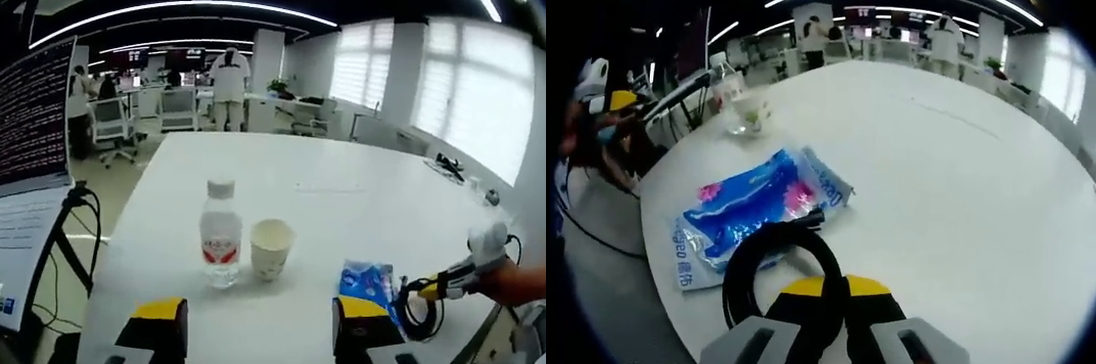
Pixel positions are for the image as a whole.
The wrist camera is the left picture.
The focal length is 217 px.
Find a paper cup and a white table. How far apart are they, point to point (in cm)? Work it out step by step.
Paper cup: at (271, 249), depth ≈ 29.4 cm
White table: at (355, 181), depth ≈ 73.3 cm
Gap in the image plane ≈ 36.3 cm
Depth gap = 73.3 - 29.4 = 43.9 cm
Total distance = sqrt(gap in the image plane^2 + depth gap^2) = sqrt(36.3^2 + 43.9^2) = 57.0 cm
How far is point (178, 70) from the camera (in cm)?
255.8
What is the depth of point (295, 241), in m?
0.431
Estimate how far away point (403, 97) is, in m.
2.453
